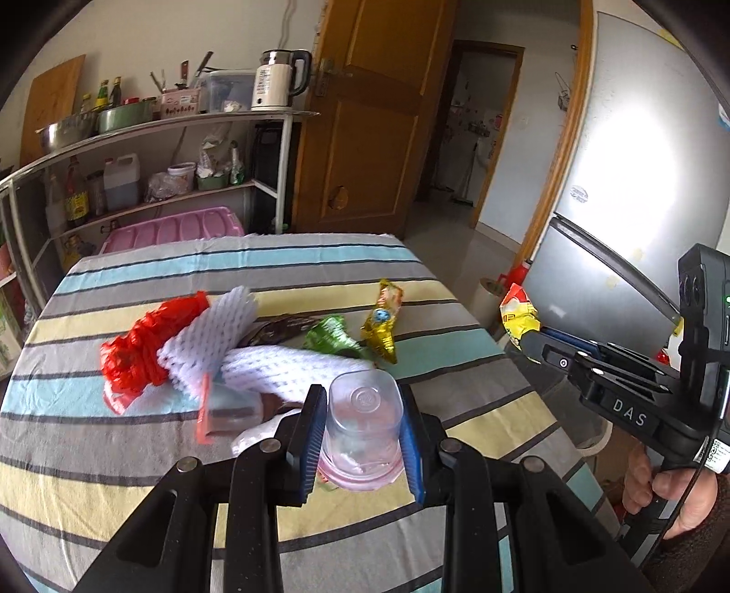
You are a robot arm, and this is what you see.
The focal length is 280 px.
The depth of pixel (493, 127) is 2.69 meters.
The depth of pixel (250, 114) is 0.68 meters.
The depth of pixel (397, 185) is 1.43 meters.
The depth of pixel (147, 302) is 0.25 meters.
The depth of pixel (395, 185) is 1.42 meters.
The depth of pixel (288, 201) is 1.14 meters.
